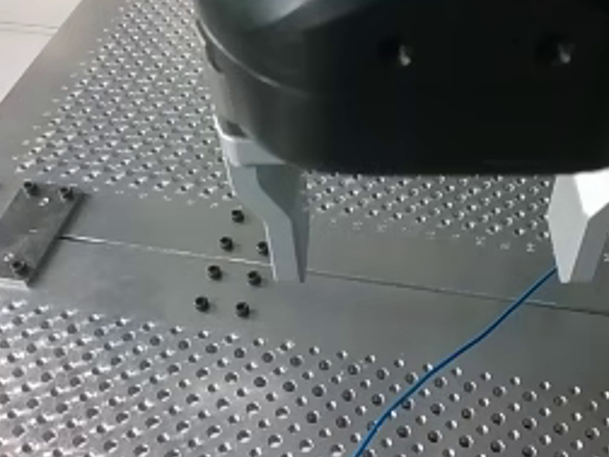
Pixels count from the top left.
Which is the more faraway one, the surface at [586, 359] or the surface at [158, 100]?
A: the surface at [158, 100] B: the surface at [586, 359]
Answer: A
Okay, the surface at [424, 230] versus the surface at [445, 441]: which one's closer to the camera?
A: the surface at [424, 230] B: the surface at [445, 441]
Answer: B
what depth is the surface at [373, 320] at
A: 52.7cm B: 24.2cm
Answer: A
From where this photo was taken, how far away is the surface at [83, 325]?
A: 53.7cm B: 27.9cm
Answer: A
Estimate depth: the surface at [160, 39].
A: 77.8cm B: 148.3cm
Answer: A
How far is the surface at [83, 325] located from the surface at [586, 359]?
A: 35.4cm B: 18.8cm
Answer: A
